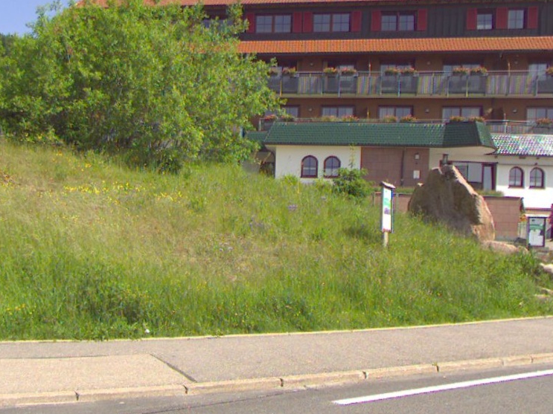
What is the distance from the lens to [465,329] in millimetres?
10234

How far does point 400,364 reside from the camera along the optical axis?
793 centimetres

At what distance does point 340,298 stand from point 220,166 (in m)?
9.54

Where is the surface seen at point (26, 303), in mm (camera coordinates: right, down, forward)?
(-2968, 1107, 8361)

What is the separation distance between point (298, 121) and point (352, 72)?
27.7 ft

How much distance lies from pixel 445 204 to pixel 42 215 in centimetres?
1254

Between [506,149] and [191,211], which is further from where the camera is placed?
[506,149]

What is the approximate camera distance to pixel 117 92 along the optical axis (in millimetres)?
18898

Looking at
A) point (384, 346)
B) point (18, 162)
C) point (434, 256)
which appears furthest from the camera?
point (18, 162)

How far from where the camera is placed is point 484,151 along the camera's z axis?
4690cm

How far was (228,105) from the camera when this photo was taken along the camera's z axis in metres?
21.0

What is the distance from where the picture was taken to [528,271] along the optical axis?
15059mm

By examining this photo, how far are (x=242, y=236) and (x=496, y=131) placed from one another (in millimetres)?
35903

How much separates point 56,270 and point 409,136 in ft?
114

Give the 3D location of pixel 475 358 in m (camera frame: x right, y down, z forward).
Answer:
(2.14, 1.61, 8.55)

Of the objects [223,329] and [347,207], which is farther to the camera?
[347,207]

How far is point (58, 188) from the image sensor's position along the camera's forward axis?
1470 cm

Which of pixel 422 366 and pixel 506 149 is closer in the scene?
pixel 422 366

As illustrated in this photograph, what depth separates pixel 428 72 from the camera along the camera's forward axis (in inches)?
1882

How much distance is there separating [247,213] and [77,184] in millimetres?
3622

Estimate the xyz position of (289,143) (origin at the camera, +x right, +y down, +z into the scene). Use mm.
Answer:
(587, -3559, 43306)

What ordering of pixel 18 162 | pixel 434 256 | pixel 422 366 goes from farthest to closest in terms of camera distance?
pixel 18 162, pixel 434 256, pixel 422 366

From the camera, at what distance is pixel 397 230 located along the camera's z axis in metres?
17.0
